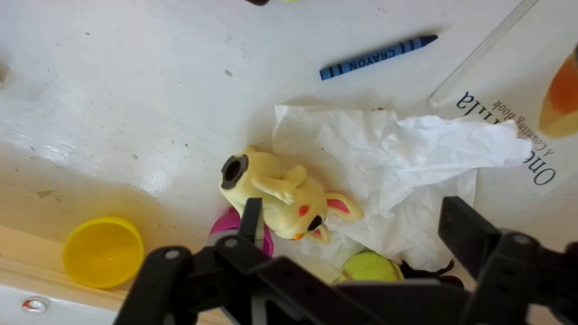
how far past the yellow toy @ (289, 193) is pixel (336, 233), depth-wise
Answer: 9.1 cm
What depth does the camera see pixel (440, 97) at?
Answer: 25.7 cm
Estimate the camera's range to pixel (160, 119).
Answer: 25.6 cm
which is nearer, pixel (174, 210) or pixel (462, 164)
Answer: Pixel (462, 164)
